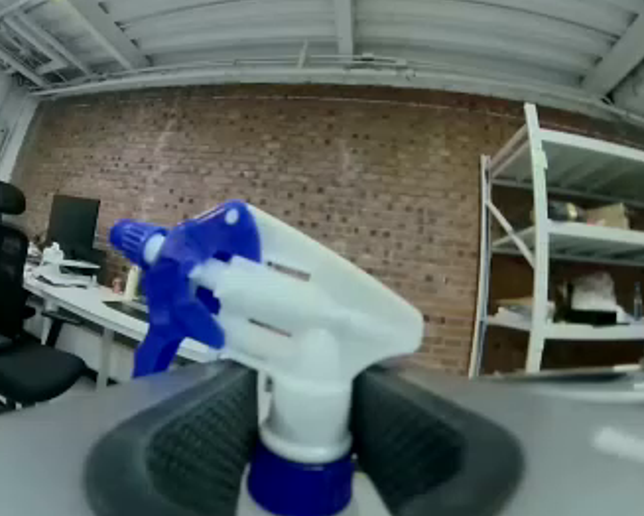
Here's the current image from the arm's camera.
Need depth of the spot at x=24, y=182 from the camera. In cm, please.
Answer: 210.2 cm
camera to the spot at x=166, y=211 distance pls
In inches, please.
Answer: 75.0 in
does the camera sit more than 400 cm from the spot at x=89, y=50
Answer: No
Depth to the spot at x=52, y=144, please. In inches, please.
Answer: 83.2 in
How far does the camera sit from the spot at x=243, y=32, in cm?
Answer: 182.8 cm
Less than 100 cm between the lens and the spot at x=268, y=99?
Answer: No
